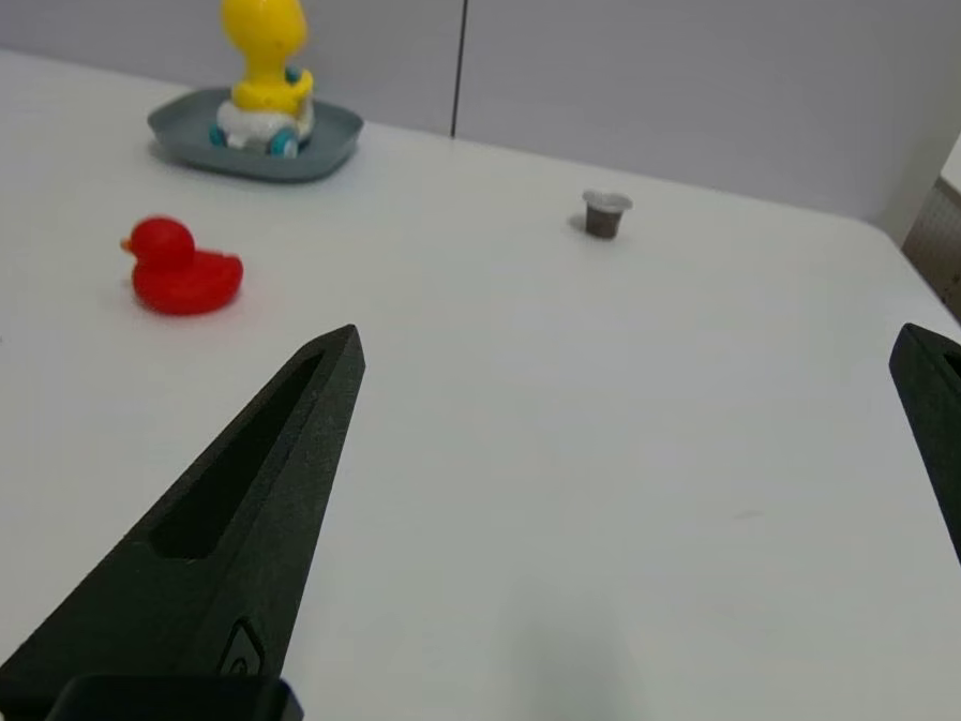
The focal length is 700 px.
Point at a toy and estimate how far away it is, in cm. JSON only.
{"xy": [185, 278], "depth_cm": 33.6}
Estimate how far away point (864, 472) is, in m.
0.341
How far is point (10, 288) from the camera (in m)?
0.334
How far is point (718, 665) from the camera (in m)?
0.239
